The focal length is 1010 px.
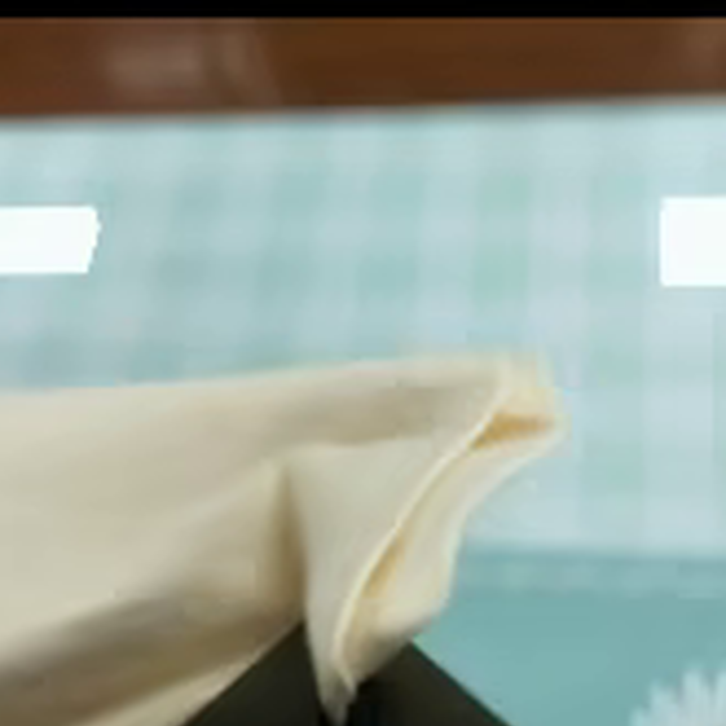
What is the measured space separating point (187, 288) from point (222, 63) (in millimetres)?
217

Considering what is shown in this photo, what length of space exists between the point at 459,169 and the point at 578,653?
364mm

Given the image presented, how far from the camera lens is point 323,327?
69.9 cm

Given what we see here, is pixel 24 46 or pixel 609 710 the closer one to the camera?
pixel 609 710

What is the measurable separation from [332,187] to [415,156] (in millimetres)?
66

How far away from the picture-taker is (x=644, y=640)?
0.569m

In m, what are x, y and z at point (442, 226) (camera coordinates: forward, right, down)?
(0.731, 0.056, -0.097)

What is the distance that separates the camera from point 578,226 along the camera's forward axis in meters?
0.717

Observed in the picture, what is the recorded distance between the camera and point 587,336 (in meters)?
0.670

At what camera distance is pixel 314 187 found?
764mm

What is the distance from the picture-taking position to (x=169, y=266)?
741 mm

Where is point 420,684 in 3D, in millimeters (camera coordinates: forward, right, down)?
(154, 9, 50)

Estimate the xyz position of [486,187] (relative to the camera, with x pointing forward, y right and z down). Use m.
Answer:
(0.745, 0.089, -0.127)

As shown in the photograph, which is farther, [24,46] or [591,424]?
[24,46]

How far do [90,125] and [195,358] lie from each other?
0.248m

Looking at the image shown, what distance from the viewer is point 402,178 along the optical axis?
0.758m

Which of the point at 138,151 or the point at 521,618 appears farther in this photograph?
the point at 138,151

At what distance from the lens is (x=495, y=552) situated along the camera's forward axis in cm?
60.4

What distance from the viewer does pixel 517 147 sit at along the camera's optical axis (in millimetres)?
757

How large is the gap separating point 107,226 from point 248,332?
153 millimetres

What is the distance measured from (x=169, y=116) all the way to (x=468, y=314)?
0.306 metres
